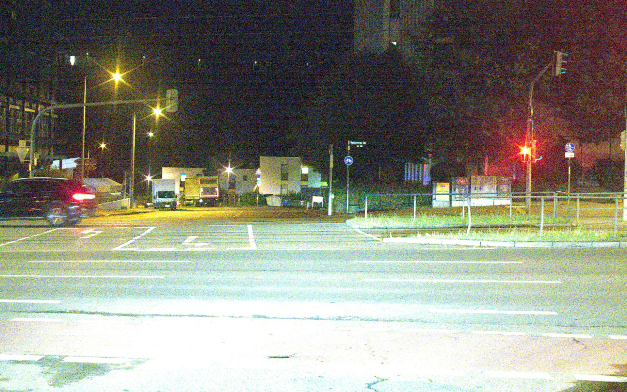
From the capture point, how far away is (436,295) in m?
15.4

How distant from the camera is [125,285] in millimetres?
15958

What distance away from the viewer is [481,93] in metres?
51.8

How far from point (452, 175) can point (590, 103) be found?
1034cm

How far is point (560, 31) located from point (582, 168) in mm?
7294

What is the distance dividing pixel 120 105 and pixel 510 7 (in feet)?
62.1

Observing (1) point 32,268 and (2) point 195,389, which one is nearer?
(2) point 195,389

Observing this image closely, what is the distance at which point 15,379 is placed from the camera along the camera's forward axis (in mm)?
8550

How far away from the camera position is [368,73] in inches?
2315

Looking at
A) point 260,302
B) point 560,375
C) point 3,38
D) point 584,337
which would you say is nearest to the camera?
point 560,375

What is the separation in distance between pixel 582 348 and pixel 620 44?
44407 millimetres

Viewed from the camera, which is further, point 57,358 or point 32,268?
point 32,268

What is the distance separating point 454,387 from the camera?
8.63 meters

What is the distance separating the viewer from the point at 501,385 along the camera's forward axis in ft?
28.7

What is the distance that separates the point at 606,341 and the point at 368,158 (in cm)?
4757

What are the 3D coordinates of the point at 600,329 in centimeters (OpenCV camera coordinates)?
(318, 150, 1228)

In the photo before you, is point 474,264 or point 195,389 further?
point 474,264

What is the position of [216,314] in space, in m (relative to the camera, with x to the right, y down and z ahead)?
(-1.11, 1.41, 13.03)

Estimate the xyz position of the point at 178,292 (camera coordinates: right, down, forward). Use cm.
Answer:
(-181, 136, 1522)

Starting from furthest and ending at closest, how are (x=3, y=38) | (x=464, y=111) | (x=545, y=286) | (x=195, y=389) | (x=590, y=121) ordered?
(x=3, y=38) > (x=590, y=121) > (x=464, y=111) > (x=545, y=286) > (x=195, y=389)

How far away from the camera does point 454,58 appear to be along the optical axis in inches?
2080

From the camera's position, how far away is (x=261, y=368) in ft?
30.3

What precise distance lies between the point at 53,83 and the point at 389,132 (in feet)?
99.9
